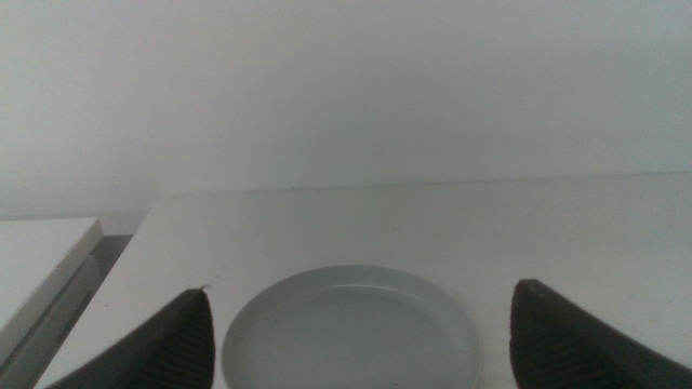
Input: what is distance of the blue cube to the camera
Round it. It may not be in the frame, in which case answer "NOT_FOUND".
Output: NOT_FOUND
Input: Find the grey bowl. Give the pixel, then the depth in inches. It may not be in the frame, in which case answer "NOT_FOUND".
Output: (x=350, y=340), 15 inches
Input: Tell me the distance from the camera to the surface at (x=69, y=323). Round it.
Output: Around 20 inches.
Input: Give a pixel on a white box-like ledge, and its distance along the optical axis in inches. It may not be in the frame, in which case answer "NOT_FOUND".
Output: (x=44, y=259), 20 inches
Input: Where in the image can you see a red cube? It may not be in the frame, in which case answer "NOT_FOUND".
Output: NOT_FOUND
